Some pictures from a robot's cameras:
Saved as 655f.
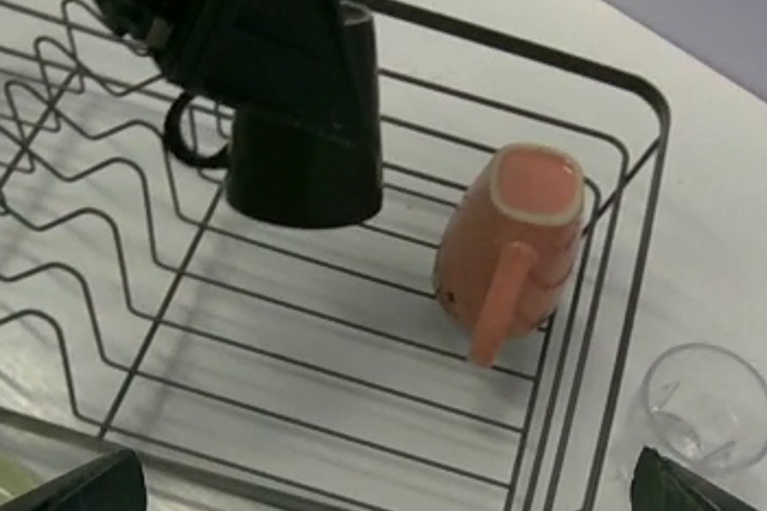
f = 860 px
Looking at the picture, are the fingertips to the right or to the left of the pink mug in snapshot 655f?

left

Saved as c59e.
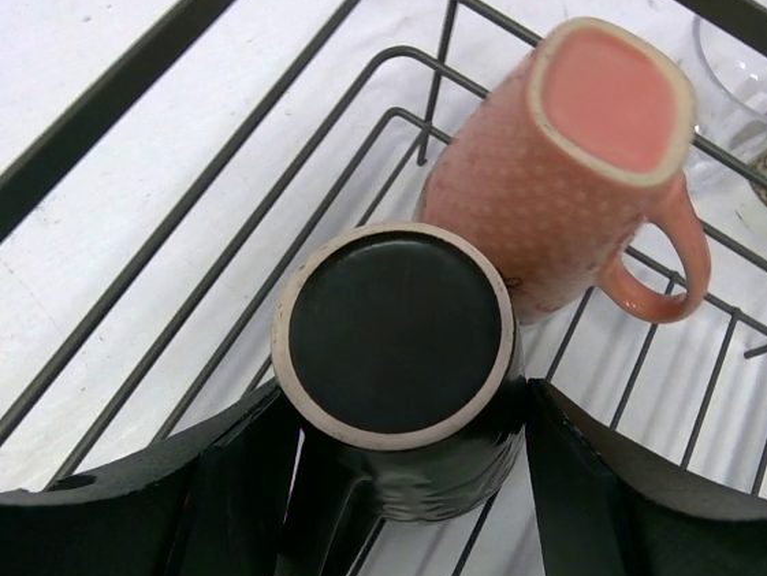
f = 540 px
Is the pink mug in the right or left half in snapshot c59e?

right

